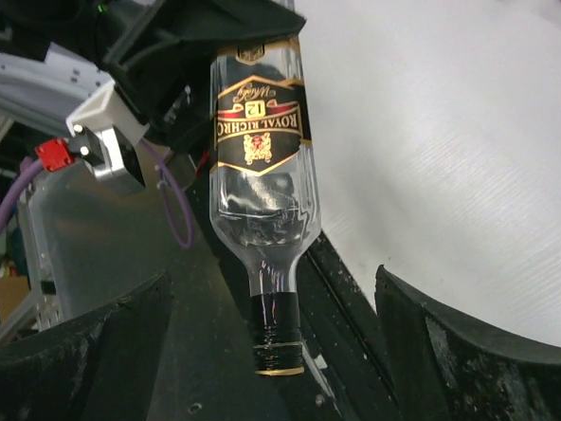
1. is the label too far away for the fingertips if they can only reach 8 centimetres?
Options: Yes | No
Yes
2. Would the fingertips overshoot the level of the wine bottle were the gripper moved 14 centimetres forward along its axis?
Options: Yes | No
Yes
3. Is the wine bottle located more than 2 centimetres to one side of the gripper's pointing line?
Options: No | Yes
Yes
